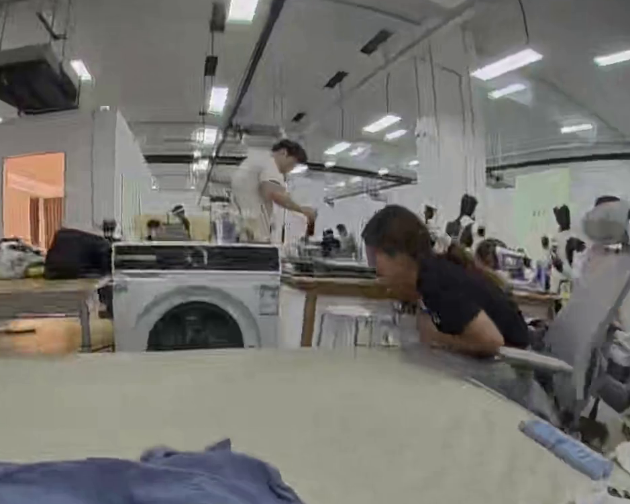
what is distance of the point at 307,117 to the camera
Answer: 922.1 cm.
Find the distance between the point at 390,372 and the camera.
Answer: 90.9 cm.
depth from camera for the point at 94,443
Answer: 40.4 cm.
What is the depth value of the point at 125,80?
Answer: 728.0 cm.
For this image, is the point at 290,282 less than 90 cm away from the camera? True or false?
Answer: False.
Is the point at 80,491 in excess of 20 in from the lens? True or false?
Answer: False.
